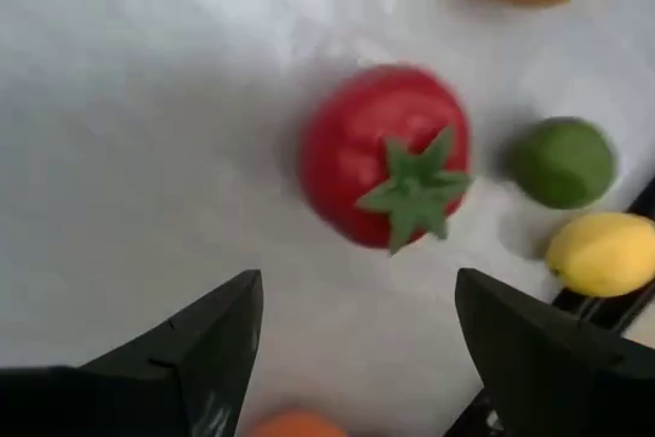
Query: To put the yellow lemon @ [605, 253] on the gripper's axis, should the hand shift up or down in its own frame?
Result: Shift down.
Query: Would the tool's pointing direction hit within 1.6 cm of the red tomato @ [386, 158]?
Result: no
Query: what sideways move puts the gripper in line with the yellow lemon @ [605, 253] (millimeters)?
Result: Should be 157 mm to the right.
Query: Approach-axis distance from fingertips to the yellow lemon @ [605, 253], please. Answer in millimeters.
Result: Still 113 mm.
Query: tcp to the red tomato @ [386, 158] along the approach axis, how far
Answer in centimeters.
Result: 4.8 cm forward.
